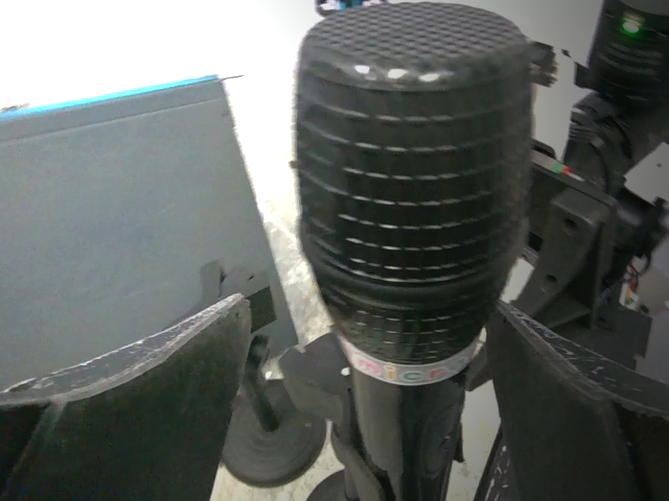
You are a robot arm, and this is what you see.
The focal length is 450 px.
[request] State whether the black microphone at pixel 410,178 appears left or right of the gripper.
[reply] right
